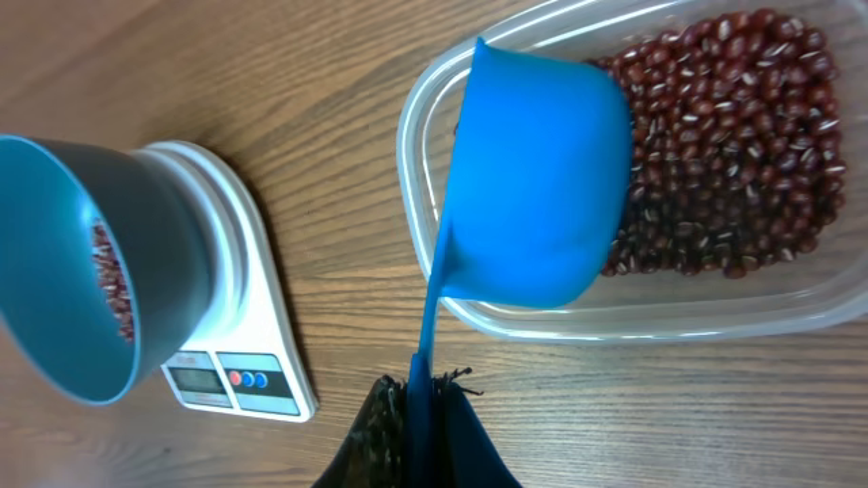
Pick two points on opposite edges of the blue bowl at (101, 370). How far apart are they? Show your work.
Physical size ≈ 15.6 cm
Opposite edges: (106, 149), (106, 403)
Apparent size = 403 - 149 = 254 px
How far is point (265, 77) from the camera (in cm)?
28.6
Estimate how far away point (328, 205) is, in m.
0.288
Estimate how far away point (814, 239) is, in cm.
14.8
